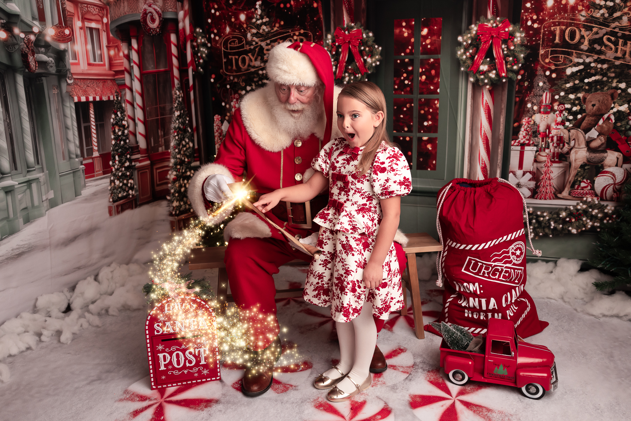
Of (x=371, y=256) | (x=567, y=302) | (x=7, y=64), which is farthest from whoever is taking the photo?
(x=567, y=302)

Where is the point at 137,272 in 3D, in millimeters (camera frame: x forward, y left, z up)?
(3203, 1285, -451)

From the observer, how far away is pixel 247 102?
7.84ft

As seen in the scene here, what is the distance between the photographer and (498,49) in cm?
290

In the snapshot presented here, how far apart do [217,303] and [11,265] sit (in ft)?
3.67

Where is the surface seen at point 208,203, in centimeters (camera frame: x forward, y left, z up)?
(222, 54, 3)

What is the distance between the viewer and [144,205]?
333cm

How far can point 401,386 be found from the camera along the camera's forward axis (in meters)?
2.11

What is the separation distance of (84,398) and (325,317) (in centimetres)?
137

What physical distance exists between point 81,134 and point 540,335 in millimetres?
2990

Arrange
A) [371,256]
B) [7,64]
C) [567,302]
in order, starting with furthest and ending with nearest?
[567,302]
[7,64]
[371,256]

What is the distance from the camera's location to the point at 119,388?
214cm

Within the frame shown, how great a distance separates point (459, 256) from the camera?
2.46 m

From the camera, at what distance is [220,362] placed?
2.36 metres

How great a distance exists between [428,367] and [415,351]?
155 millimetres

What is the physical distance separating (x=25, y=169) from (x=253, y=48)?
1.76 metres

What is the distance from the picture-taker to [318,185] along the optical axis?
7.11 feet

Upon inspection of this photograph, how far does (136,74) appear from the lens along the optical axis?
124 inches

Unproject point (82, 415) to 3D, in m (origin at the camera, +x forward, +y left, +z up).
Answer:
(1.95, 1.03, -0.90)

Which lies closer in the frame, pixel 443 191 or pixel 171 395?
pixel 171 395

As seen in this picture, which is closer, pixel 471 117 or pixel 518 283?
pixel 518 283

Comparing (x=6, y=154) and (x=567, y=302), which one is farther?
(x=567, y=302)

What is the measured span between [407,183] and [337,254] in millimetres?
425
